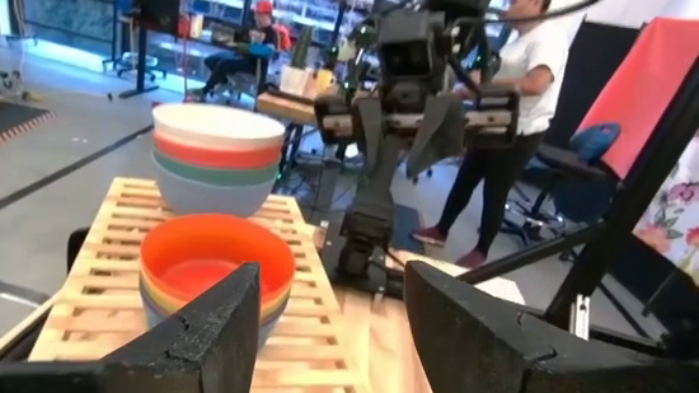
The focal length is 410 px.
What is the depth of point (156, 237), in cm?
32.7
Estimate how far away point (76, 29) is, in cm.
487.8
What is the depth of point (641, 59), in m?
3.276
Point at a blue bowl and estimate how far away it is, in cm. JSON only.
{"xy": [195, 197], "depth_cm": 44.3}
